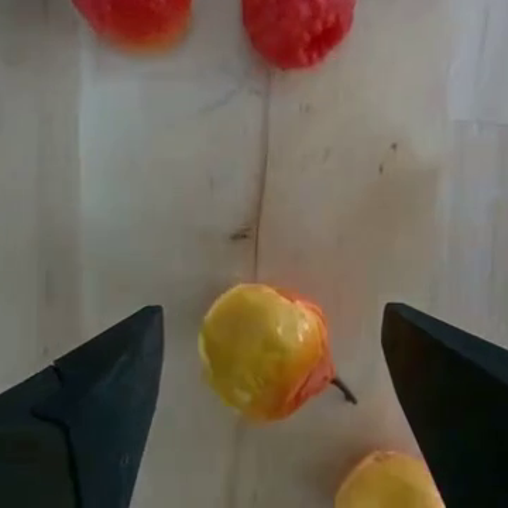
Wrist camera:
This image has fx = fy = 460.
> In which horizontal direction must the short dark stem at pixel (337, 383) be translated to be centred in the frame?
Left.
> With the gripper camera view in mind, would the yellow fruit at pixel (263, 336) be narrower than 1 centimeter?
Nope.
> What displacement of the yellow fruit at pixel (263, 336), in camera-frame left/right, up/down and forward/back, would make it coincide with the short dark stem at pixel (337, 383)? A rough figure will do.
Right by 2 centimeters / down by 2 centimeters / forward by 3 centimeters.
